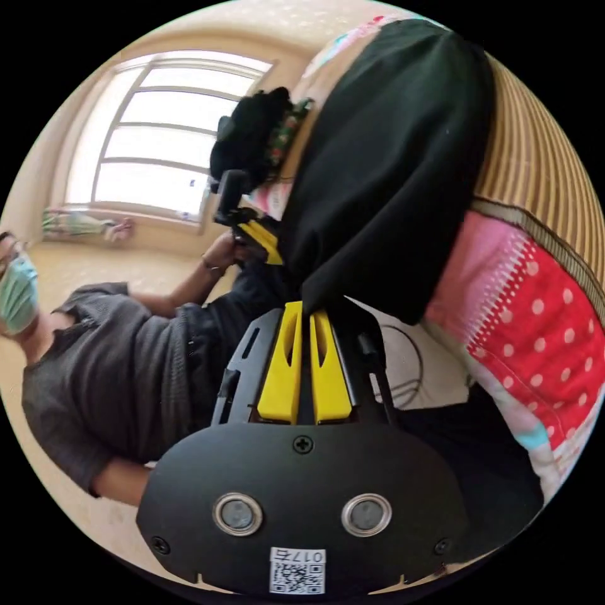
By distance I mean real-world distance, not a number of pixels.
Between the spot at pixel [200, 203] and the spot at pixel [164, 183], the distance is 52.8 cm.
Relative to the camera, the spot at pixel [200, 203] sits at a depth of 157.1 cm.
The camera sees the spot at pixel [254, 363] at a depth of 7.7 cm.
The real-world distance between the spot at pixel [183, 229] and the spot at pixel [322, 459] is approximately 228.1 cm.
Relative to the camera, the spot at pixel [445, 290] sits at a depth of 13.6 cm.
Measured from the camera, the spot at pixel [183, 229] is 160.7 cm away.
Of the spot at pixel [164, 183] and the spot at pixel [263, 295], the shallower in depth is the spot at pixel [263, 295].
